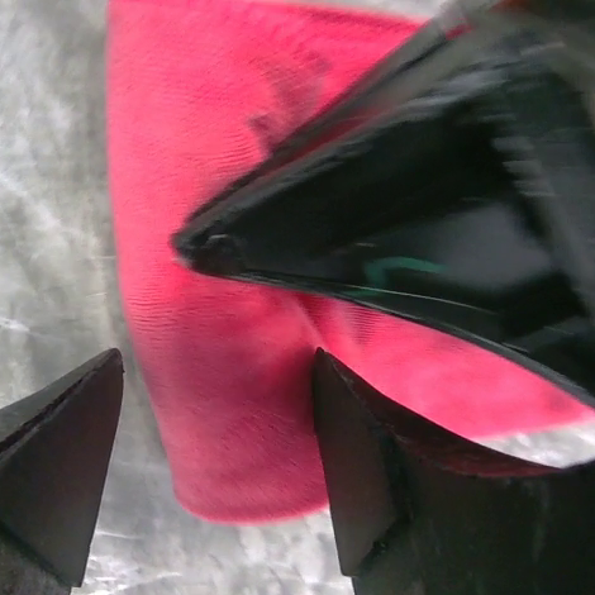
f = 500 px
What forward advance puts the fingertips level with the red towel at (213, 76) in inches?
Along where the gripper points, the separation between its tips and the red towel at (213, 76) is 1.6 in.
